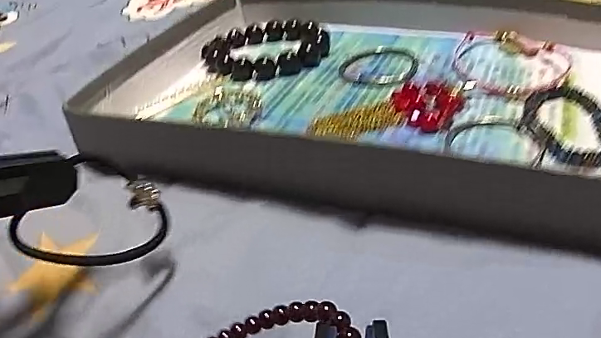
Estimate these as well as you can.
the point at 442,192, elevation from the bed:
0.018 metres
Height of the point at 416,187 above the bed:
0.018 metres
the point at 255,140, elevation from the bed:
0.028 metres
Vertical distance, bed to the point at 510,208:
0.016 metres
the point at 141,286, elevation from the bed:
0.000 metres
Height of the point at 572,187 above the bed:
0.030 metres
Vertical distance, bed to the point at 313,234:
0.000 metres
